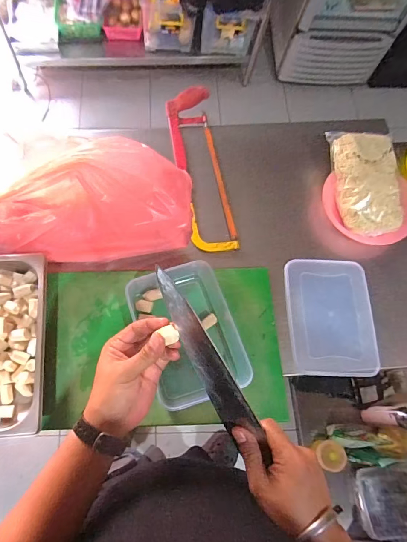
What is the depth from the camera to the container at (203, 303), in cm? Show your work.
Edges: (152, 273), (197, 405)
Physical size across the view ≈ 26.2 cm
Apparent size = √((197 − 152)² + (405 − 273)²) = 139 px
Focal length ≈ 340 px
Distance = focal length × physical size ÷ apparent size = 340 × 26.2 ÷ 139 = 64.1 cm
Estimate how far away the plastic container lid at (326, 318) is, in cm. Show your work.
Edges: (330, 260), (330, 376)
Physical size across the view ≈ 23.7 cm
Apparent size = 376 − 260 = 116 px
Distance = focal length × physical size ÷ apparent size = 340 × 23.7 ÷ 116 = 69.5 cm
